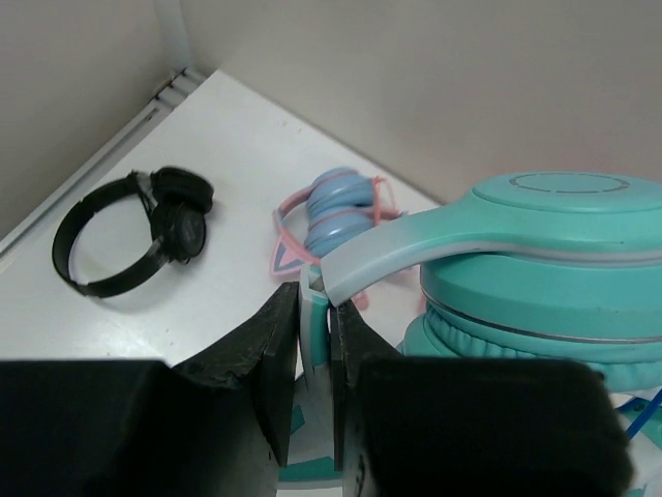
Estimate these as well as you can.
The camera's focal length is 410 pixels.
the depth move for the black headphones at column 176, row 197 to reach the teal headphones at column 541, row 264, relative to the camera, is closer
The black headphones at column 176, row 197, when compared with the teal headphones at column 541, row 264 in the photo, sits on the left.
